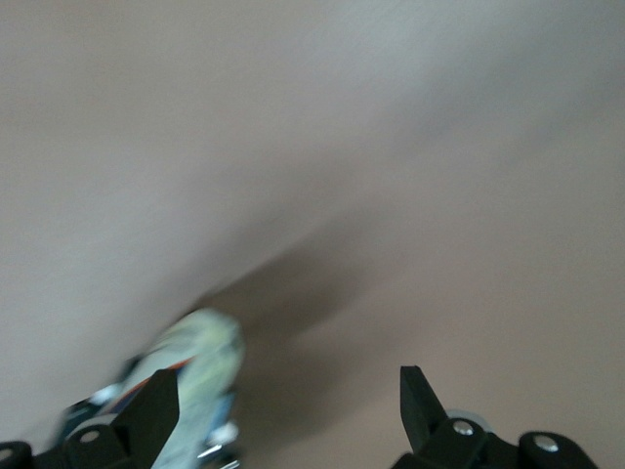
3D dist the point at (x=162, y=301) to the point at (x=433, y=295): 26.7 centimetres.
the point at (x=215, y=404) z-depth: 29.9 centimetres.
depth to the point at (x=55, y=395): 40.9 centimetres.
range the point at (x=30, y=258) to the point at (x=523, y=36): 47.8 centimetres.
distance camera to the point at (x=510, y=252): 35.2 centimetres.
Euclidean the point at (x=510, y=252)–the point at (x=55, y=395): 49.6 centimetres.
